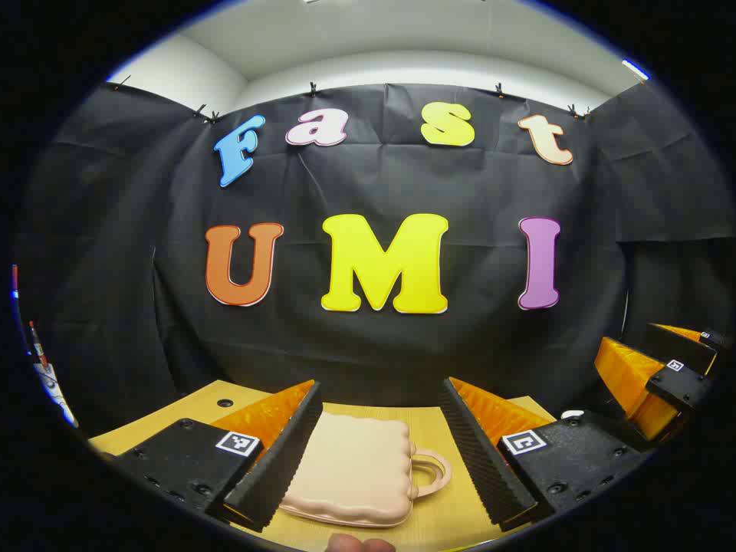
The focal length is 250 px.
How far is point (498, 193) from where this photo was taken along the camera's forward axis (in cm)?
58.3

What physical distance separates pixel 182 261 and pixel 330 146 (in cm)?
64.6

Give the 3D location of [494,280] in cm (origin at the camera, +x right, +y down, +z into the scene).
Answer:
(32.7, 1.2, 57.2)

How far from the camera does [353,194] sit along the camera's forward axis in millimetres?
621

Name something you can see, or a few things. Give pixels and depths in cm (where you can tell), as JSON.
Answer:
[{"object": "wooden table", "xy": [435, 418], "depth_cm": 53.4}, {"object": "small pale pink suitcase", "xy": [356, 469]}]

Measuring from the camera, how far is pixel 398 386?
60.2cm

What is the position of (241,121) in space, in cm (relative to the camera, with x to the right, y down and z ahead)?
(-52.5, -69.7, 68.2)

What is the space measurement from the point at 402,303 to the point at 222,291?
54.9 centimetres

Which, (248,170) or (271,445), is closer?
(271,445)

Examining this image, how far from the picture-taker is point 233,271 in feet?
2.191

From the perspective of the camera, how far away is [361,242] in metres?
0.610

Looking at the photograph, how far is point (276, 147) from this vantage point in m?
0.663

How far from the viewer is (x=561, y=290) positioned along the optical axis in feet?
1.794

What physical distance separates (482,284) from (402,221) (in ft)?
0.912

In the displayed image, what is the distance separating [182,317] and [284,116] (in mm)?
882

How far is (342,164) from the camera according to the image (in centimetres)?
62.6

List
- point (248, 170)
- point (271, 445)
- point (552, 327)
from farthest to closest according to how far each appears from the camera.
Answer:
point (248, 170)
point (552, 327)
point (271, 445)

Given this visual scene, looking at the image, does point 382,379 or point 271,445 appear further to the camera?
point 382,379
